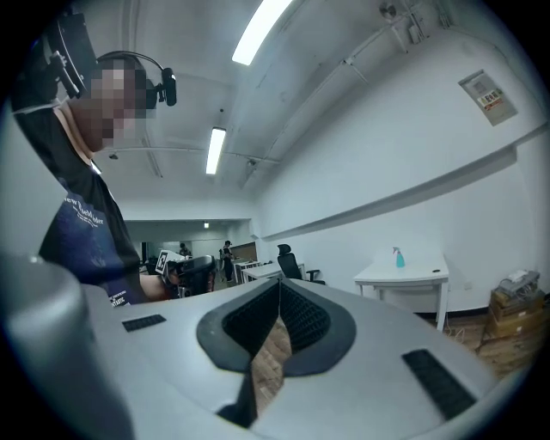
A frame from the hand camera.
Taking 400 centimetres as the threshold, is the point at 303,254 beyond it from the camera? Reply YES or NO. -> NO
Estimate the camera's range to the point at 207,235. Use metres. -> 5.110 metres
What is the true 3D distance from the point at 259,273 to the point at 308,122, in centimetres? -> 271.5 centimetres
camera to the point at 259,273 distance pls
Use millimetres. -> 2064 millimetres
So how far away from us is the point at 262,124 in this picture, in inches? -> 81.0 inches
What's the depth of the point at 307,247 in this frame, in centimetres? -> 239.2 centimetres
